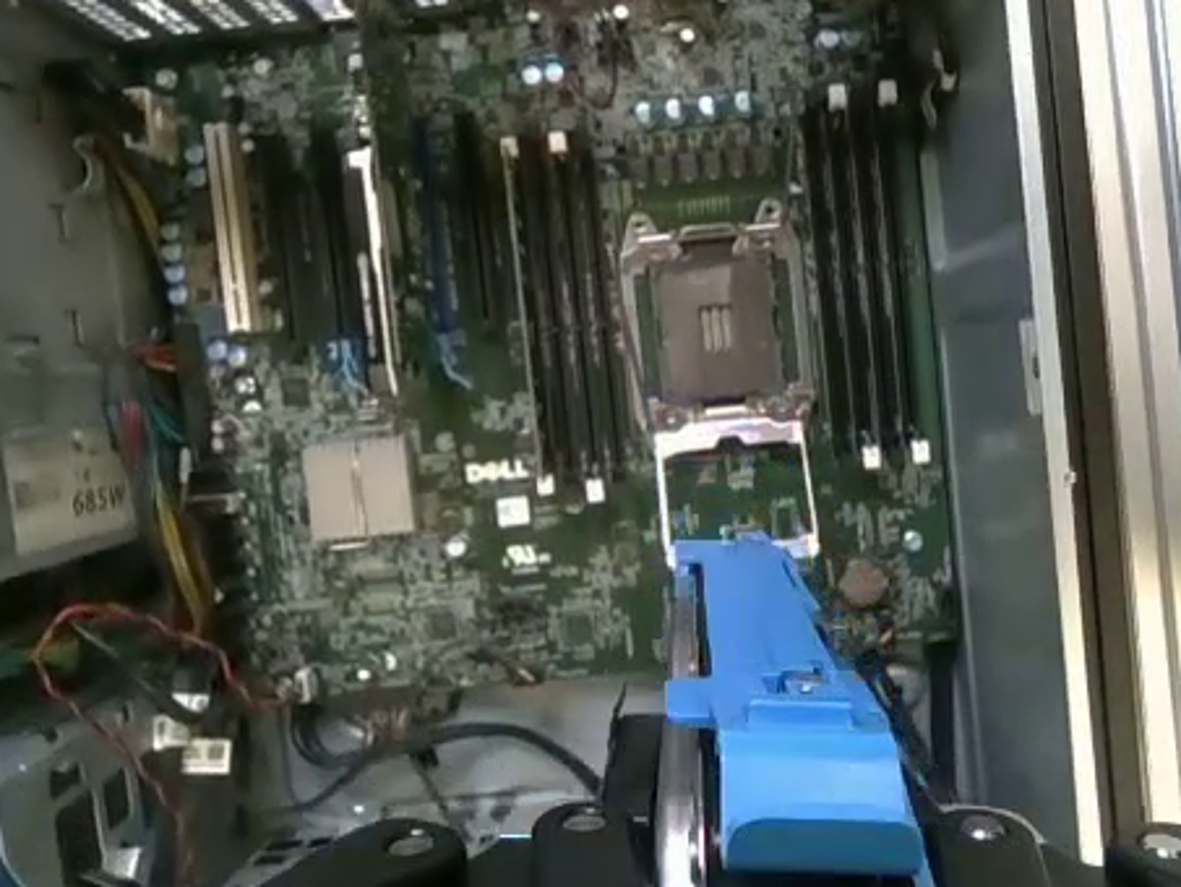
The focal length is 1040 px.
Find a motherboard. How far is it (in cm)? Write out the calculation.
Location: (548, 280)
Opposite edges: (201, 354), (927, 283)
Apparent size = sqrt((927 - 201)^2 + (354 - 283)^2) = 729 px
True size ≈ 31.0 cm
Distance = focal length * true size / apparent size = 1040 * 31.0 / 729 = 44.2 cm
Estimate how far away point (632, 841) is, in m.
0.105
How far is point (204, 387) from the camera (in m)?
0.439
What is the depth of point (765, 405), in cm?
43.7
